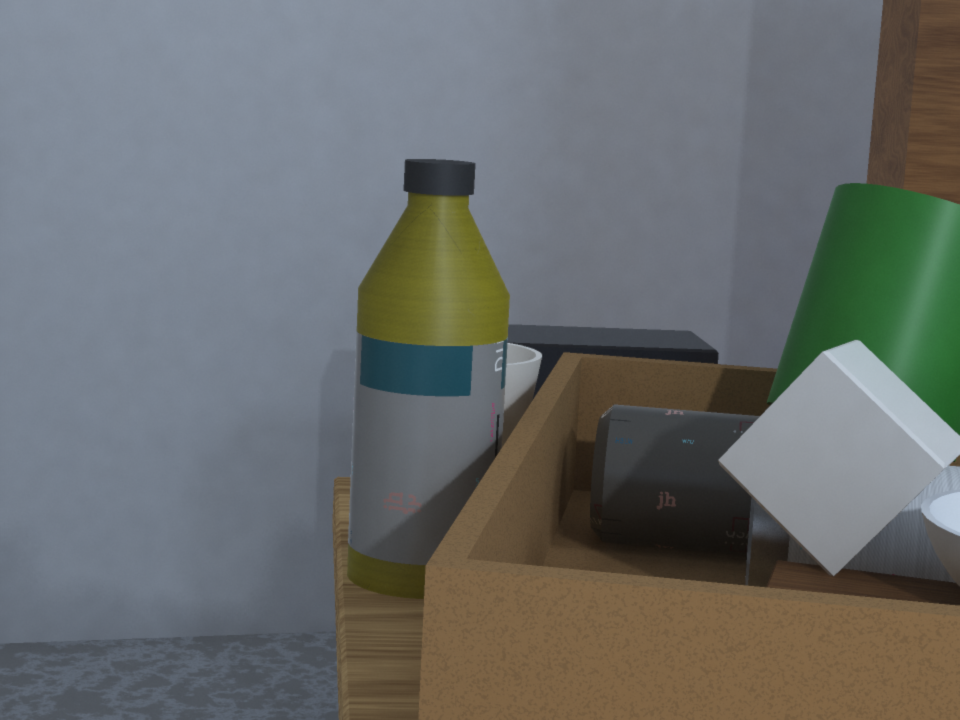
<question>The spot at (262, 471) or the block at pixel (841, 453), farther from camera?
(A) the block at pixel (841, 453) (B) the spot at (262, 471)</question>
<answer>B</answer>
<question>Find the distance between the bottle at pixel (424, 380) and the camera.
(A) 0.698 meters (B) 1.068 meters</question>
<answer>A</answer>
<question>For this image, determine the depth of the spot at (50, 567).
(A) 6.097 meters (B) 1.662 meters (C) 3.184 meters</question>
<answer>C</answer>
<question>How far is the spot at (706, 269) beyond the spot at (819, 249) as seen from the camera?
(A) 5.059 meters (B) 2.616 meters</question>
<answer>B</answer>
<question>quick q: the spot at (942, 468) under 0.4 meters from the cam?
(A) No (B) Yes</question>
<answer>A</answer>
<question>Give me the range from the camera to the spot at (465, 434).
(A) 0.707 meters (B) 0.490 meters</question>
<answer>A</answer>
